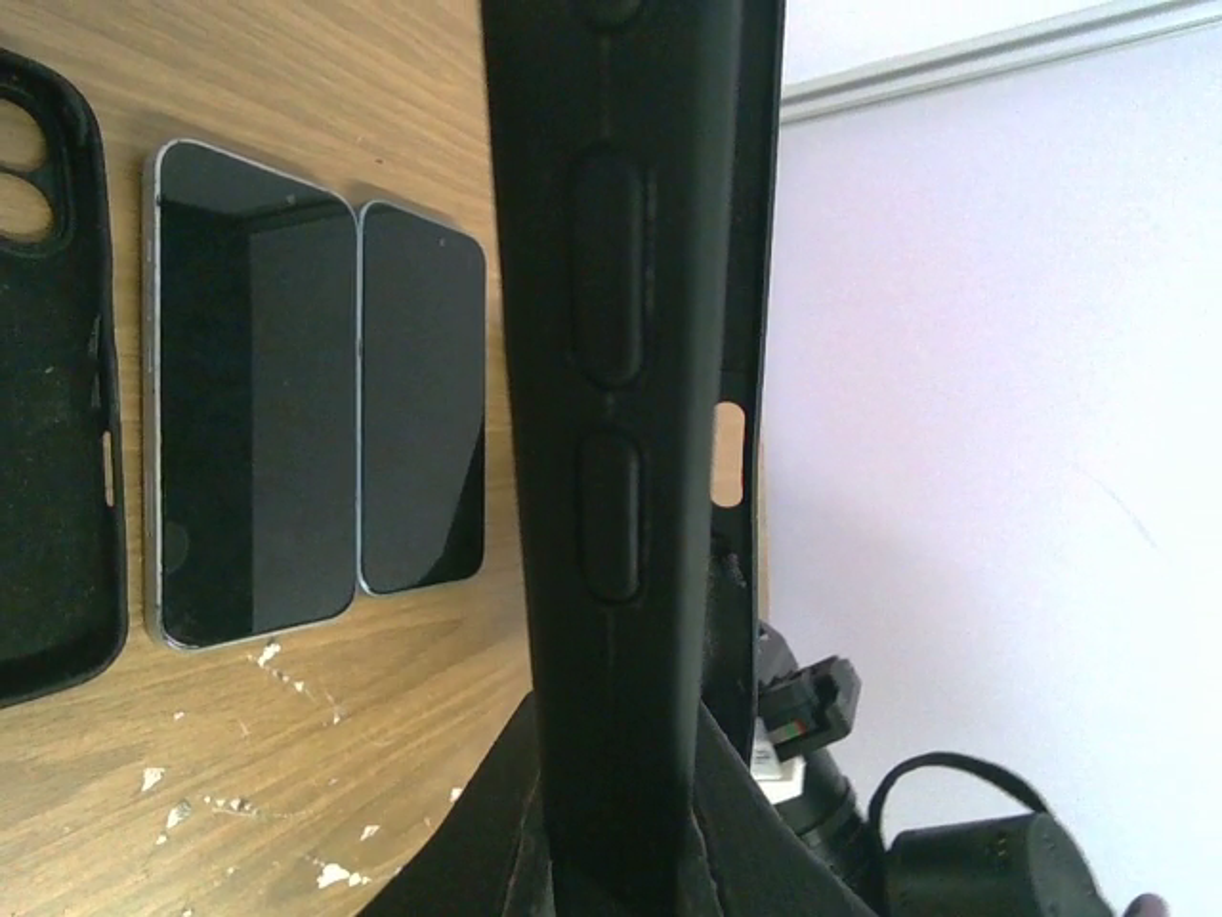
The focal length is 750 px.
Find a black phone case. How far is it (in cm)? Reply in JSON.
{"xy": [62, 511], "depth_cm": 18.5}
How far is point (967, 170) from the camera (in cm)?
66.6
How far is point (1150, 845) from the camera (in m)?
0.63
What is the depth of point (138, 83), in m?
0.21
